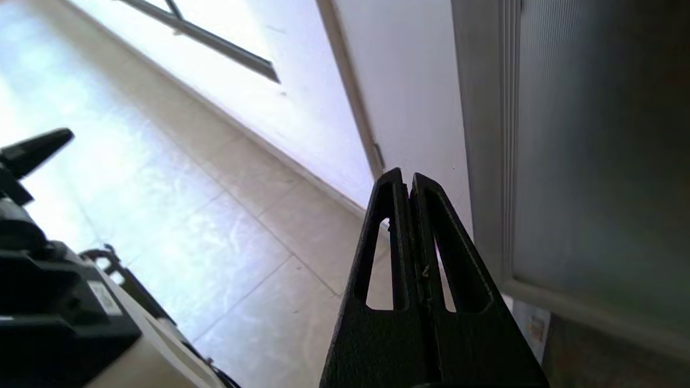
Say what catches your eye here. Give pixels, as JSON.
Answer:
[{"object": "door", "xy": [645, 175]}]

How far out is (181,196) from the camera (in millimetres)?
2062

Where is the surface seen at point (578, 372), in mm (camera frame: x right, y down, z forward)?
(413, 316, 719)

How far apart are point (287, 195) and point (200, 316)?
23.34 inches

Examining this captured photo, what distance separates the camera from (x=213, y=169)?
2.130m

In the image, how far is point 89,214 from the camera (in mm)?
2170

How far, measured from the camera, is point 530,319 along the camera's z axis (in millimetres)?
720

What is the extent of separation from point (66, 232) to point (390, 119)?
1.827 metres

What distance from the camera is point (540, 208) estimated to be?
257 millimetres

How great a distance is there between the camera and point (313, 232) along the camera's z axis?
1690 mm

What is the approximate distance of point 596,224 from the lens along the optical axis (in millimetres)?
240

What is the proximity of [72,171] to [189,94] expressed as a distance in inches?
30.64

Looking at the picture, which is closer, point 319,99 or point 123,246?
point 319,99

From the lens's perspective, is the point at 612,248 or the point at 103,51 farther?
the point at 103,51

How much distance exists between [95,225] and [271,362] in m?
1.259

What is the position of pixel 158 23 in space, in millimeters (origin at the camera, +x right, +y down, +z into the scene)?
(-942, -868, 2211)

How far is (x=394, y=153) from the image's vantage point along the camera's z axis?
1.184 metres

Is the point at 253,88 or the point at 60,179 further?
the point at 60,179
